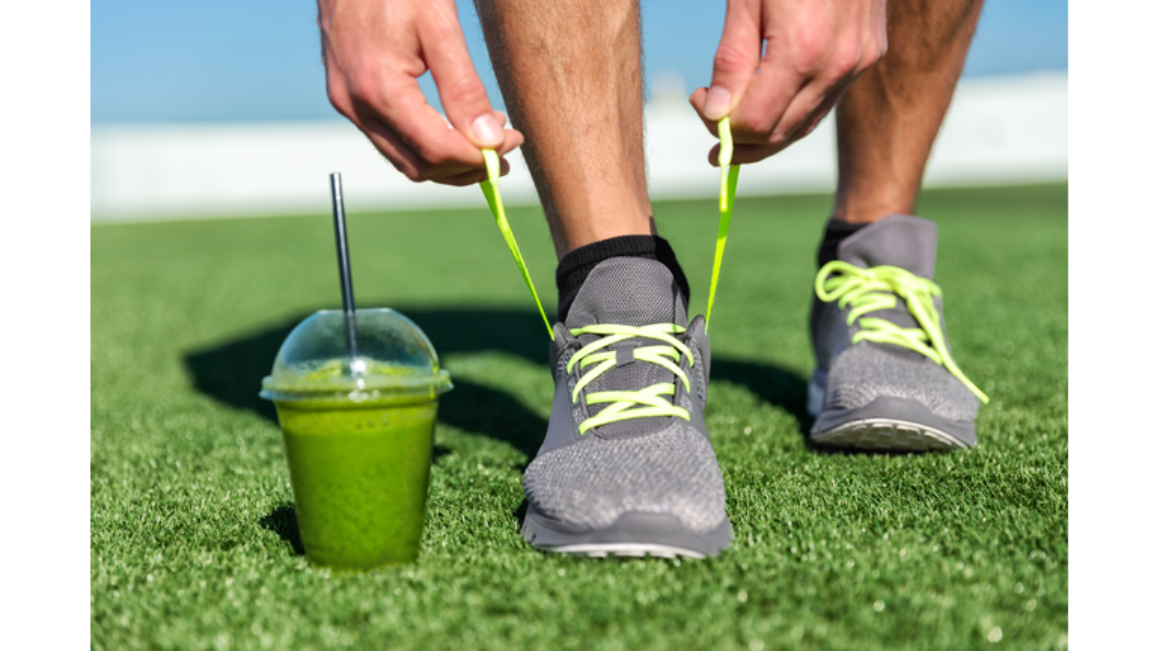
1. Which is farther from the spot the photo was taken from, the clear plastic cup or the gray running shoe at x=627, y=427?
When the clear plastic cup and the gray running shoe at x=627, y=427 are compared by camera distance, the farther is the gray running shoe.
2. What's the camera's distance to the neon green shoelace at x=723, y=205?
From the lens, the neon green shoelace at x=723, y=205 is about 24.8 inches away.
3. What's the distance between the black drinking straw at x=344, y=264 and the domed plastic lid at x=362, y=375?
The estimated distance from the domed plastic lid at x=362, y=375 to the black drinking straw at x=344, y=264 is 2.6 inches.
4. Camera distance of the black drinking straw?
The z-distance from the camera to the black drinking straw is 22.5 inches.
5. Say the depth of the shoe toe cap at x=630, y=479.
Seen from the camera, the shoe toe cap at x=630, y=479 lies at a depth of 23.7 inches.
6. Camera distance of the domed plastic lid?
The distance between the lens and the domed plastic lid is 21.3 inches.
